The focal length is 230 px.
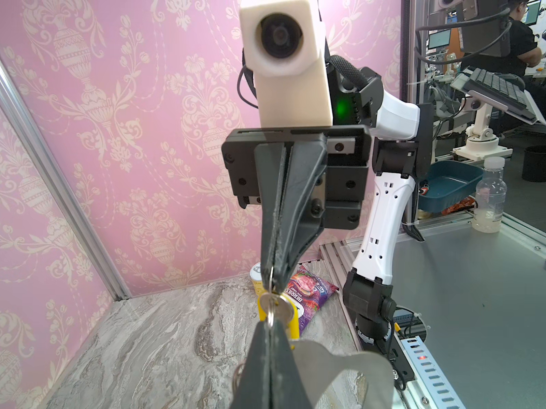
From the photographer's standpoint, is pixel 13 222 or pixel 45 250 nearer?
pixel 13 222

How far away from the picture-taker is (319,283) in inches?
24.15

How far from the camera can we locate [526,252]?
594 mm

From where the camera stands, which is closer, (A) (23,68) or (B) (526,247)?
(A) (23,68)

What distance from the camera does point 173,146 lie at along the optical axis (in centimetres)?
64.6

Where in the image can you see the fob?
(335, 368)

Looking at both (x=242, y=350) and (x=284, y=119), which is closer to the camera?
(x=284, y=119)

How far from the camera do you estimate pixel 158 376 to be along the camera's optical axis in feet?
1.706

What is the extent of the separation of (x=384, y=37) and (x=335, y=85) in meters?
0.473

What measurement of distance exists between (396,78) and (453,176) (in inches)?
18.93

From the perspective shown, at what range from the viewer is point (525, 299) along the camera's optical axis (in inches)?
19.52

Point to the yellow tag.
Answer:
(295, 327)

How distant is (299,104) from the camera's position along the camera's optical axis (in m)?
0.145

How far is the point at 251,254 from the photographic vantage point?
2.626 ft

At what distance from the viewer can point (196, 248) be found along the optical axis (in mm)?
782

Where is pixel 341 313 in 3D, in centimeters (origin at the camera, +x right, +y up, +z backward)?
(16.5, -24.4, -56.0)

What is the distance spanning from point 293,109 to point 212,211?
62.4cm

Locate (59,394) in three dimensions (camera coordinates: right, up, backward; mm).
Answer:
(-496, -413, -534)

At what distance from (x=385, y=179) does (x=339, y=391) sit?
377mm
